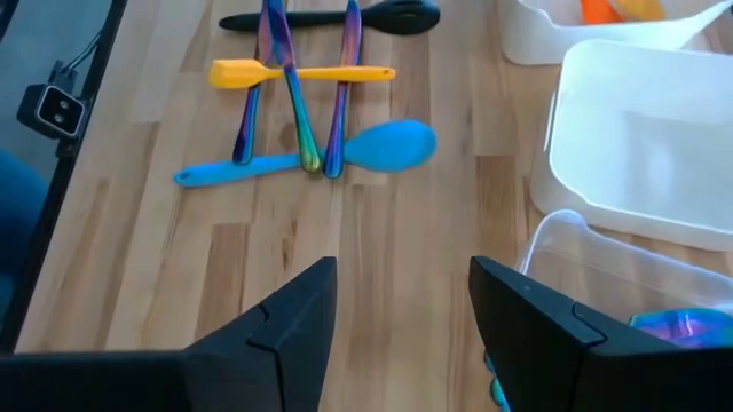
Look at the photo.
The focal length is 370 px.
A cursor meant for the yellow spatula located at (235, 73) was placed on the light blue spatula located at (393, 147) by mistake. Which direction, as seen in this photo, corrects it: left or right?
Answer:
left
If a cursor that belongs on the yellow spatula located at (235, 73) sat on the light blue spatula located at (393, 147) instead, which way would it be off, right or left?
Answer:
right
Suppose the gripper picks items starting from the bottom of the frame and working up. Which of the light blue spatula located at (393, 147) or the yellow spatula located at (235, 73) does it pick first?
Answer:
the light blue spatula
